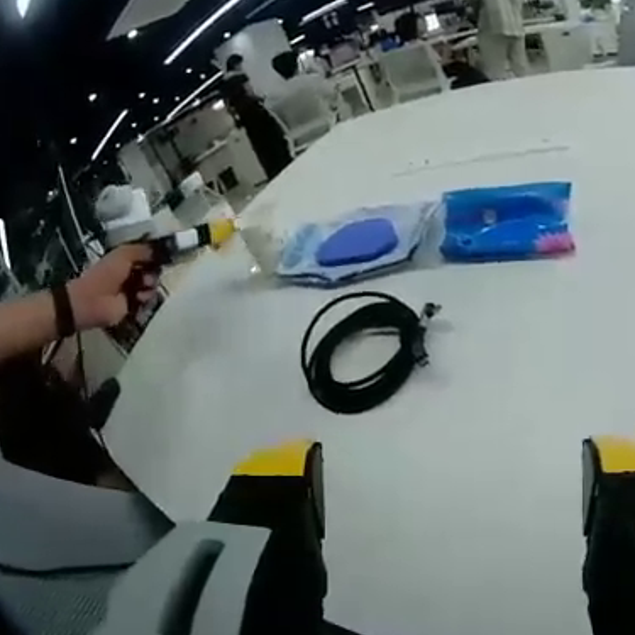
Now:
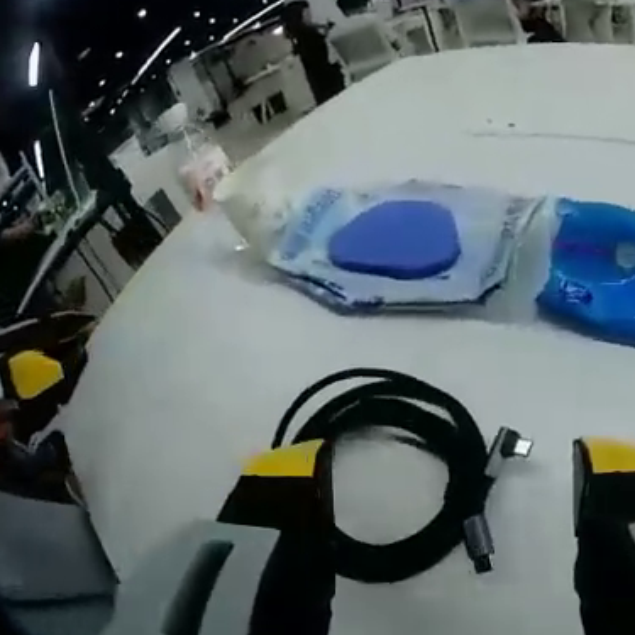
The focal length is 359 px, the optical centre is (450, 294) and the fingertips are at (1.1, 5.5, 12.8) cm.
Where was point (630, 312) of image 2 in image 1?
[494, 243]
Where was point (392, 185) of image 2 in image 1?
[349, 213]
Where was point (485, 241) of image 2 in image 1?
[410, 229]
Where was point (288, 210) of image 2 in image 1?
[286, 238]
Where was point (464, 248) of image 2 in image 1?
[399, 236]
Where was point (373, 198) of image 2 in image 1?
[339, 223]
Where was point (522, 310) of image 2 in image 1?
[434, 258]
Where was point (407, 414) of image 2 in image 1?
[373, 318]
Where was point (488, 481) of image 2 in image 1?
[422, 330]
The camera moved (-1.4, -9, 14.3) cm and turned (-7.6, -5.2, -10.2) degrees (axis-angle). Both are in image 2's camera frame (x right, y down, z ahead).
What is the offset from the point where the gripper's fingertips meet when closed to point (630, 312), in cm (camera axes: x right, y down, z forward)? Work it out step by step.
Same point in image 1: (494, 243)
Lens distortion: large, but it has little effect on this depth
Without the rotation = (494, 243) rotated by (7.6, 5.2, 10.2) degrees = (542, 204)
Shift in y = 204 - 312 = -108 px
Pixels from centre = 204 - 294 = -90 px
Depth = (focal length * move down - pixels from centre * move ahead) / shift = (359 * (-9) - (-90) * 14.3) / (-108) = (-3231 - (-1287)) / (-108) = -1944 / (-108) = 18.0 cm
Right of the camera: about 10.0 cm
Down from the camera: about 1.0 cm
From the fingertips = (right, down, depth) - fingertips = (10.0, 1.0, 18.0) - (1.1, 5.5, 12.8) = (8.9, -4.5, 5.2) cm
Would the fingertips close on that exact spot? no
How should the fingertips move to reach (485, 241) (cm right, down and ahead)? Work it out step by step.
Same point in image 1: (410, 229)
Lens distortion: small
Without the rotation = (410, 229) rotated by (7.6, 5.2, 10.2) degrees = (459, 176)
Shift in y = 176 - 241 = -65 px
Pixels from centre = 176 - 294 = -118 px
Depth = (focal length * move down - pixels from centre * move ahead) / shift = (359 * (-9) - (-118) * 14.3) / (-65) = (-3231 - (-1687.4)) / (-65) = -1543.6 / (-65) = 23.7 cm
Right of the camera = (x - centre x) * depth / focal length = (485 - 450) * 23.7 / 359 = 2.3 cm
Down from the camera = (y - centre y) * depth / focal length = (241 - 294) * 23.7 / 359 = -3.5 cm
From the fingertips = (right, down, depth) - fingertips = (2.3, -3.5, 23.7) - (1.1, 5.5, 12.8) = (1.2, -9.0, 10.9) cm
Would the fingertips close on that exact spot? no
